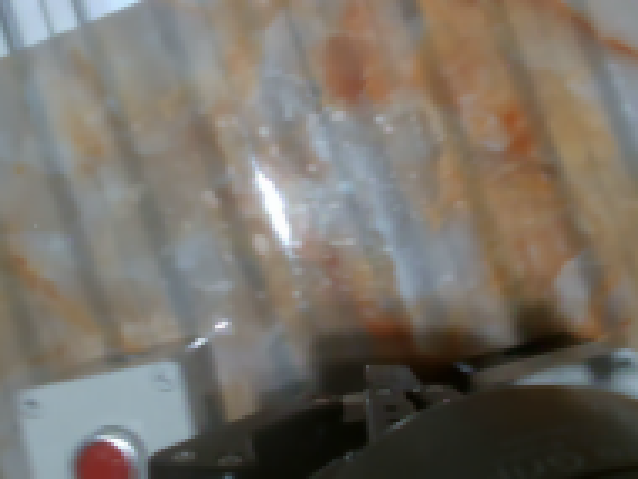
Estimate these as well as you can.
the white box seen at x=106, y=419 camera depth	26 centimetres.
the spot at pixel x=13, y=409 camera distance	34 centimetres.
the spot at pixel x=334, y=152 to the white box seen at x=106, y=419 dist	19 centimetres.
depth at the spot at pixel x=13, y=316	34 centimetres.
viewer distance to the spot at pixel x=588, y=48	35 centimetres.
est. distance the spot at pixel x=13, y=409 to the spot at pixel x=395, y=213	25 centimetres.
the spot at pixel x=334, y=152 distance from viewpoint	35 centimetres.
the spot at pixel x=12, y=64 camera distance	35 centimetres.
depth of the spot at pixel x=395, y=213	35 centimetres.
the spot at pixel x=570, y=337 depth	34 centimetres.
